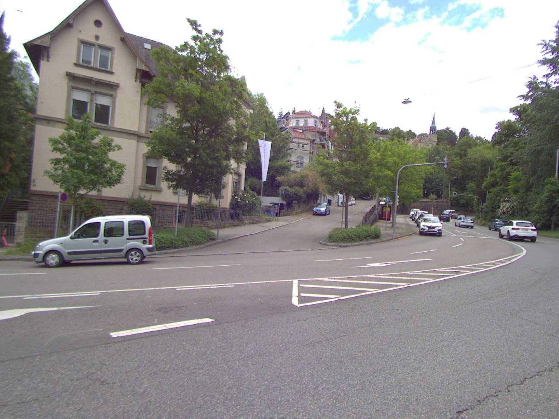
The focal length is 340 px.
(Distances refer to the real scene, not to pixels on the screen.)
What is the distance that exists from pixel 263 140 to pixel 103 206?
657 inches

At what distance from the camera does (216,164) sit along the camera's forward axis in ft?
62.8

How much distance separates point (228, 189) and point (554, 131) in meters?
40.3

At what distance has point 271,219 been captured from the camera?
31904mm

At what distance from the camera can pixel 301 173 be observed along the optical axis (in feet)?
141

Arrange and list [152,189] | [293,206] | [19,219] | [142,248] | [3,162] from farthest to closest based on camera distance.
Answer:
[293,206], [152,189], [19,219], [3,162], [142,248]

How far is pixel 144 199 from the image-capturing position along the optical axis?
23334mm

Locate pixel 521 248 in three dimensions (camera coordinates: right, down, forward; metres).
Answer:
(13.28, 2.04, 18.83)

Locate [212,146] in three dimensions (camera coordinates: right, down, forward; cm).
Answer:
(-363, -325, 1858)

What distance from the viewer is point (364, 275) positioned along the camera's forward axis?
919cm

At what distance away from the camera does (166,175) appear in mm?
20570

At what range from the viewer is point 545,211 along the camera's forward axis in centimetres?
3917

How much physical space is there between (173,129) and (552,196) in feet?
129

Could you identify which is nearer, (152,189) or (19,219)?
(19,219)

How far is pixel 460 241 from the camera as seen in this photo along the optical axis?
22131mm

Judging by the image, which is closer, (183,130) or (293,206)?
(183,130)

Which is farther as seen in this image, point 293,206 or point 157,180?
point 293,206

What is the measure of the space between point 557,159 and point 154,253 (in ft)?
169

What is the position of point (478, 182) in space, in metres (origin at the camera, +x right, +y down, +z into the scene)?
(41.45, -5.42, 71.68)

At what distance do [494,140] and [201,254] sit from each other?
223 ft

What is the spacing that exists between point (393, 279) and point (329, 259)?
13.3ft

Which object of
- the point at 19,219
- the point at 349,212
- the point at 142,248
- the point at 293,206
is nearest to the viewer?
the point at 142,248

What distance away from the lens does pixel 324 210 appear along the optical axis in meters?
42.0
